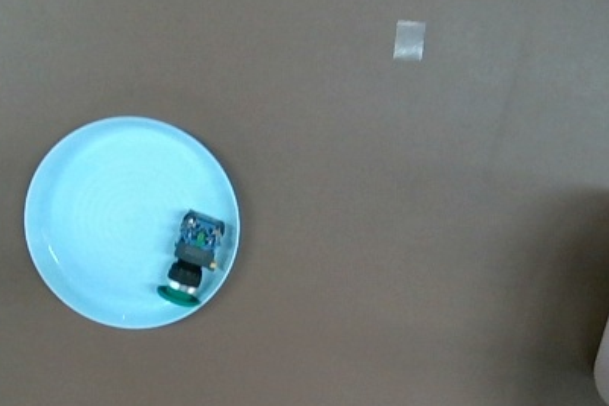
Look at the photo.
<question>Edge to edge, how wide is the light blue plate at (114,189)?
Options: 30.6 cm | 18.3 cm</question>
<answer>18.3 cm</answer>
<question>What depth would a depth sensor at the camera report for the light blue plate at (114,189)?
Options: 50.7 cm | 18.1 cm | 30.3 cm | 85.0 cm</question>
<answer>50.7 cm</answer>
